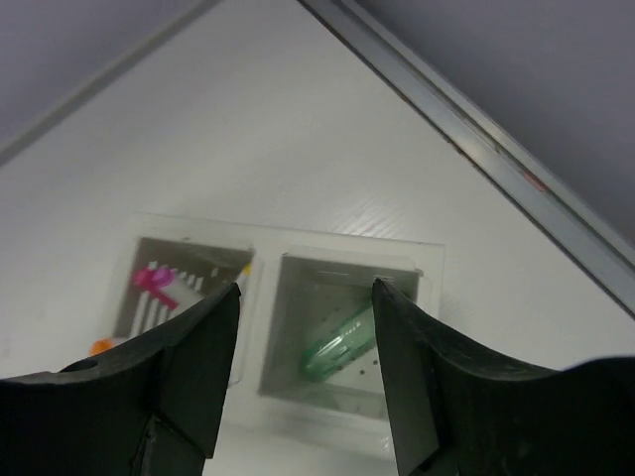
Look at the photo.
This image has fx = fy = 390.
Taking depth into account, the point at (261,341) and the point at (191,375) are 116 millimetres apart.
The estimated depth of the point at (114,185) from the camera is 406 millimetres.
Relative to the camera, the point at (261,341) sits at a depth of 208 millimetres.
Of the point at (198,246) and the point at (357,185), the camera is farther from the point at (357,185).
